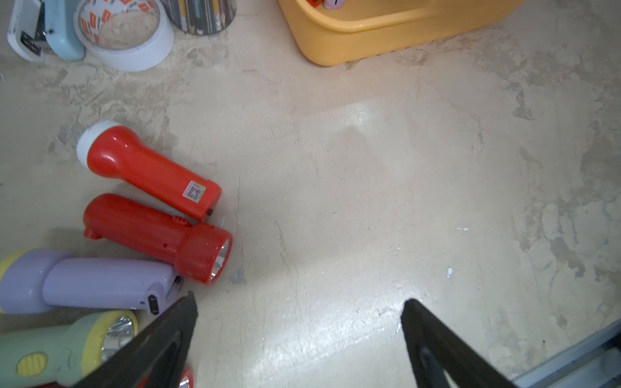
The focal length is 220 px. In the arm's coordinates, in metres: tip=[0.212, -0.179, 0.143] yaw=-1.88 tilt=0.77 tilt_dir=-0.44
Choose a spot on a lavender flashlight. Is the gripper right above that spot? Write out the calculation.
Lavender flashlight: at (48, 279)
Spot straight below the gripper: (287, 281)
Error right in the picture ≈ -0.181 m
Error up in the picture ≈ 0.006 m
Picture right, in the arm's axes = (cos(yaw), sin(yaw)) = (cos(-1.88), sin(-1.88)) = (-0.304, -0.953)
Picture up, in the arm's axes = (-sin(yaw), cos(yaw)) = (0.953, -0.304)
Move = error right · picture right + error up · picture up = -0.181 · (-0.304, -0.953) + 0.006 · (0.953, -0.304) = (0.061, 0.171) m
Target = tip + move = (0.212, -0.179) + (0.061, 0.171) = (0.273, -0.008) m
Length of the move = √(0.061² + 0.171²) = 0.182 m
Lined up (within 0.02 m)? 0.182 ≥ 0.02, so no
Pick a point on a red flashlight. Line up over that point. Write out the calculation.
Red flashlight: at (113, 152)
Spot straight below the gripper: (287, 281)
Error right in the picture ≈ -0.153 m
Error up in the picture ≈ 0.103 m
Picture right, in the arm's axes = (cos(yaw), sin(yaw)) = (cos(-1.88), sin(-1.88)) = (-0.304, -0.953)
Picture up, in the arm's axes = (-sin(yaw), cos(yaw)) = (0.953, -0.304)
Move = error right · picture right + error up · picture up = -0.153 · (-0.304, -0.953) + 0.103 · (0.953, -0.304) = (0.145, 0.114) m
Target = tip + move = (0.212, -0.179) + (0.145, 0.114) = (0.357, -0.065) m
Length of the move = √(0.145² + 0.114²) = 0.184 m
Lined up before moving (within 0.02 m)? 0.184 ≥ 0.02, so no
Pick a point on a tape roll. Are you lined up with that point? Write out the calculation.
Tape roll: at (139, 58)
Spot straight below the gripper: (287, 281)
Error right in the picture ≈ -0.165 m
Error up in the picture ≈ 0.217 m
Picture right, in the arm's axes = (cos(yaw), sin(yaw)) = (cos(-1.88), sin(-1.88)) = (-0.304, -0.953)
Picture up, in the arm's axes = (-sin(yaw), cos(yaw)) = (0.953, -0.304)
Move = error right · picture right + error up · picture up = -0.165 · (-0.304, -0.953) + 0.217 · (0.953, -0.304) = (0.257, 0.091) m
Target = tip + move = (0.212, -0.179) + (0.257, 0.091) = (0.469, -0.088) m
Length of the move = √(0.257² + 0.091²) = 0.273 m
Lined up (within 0.02 m)? 0.273 ≥ 0.02, so no
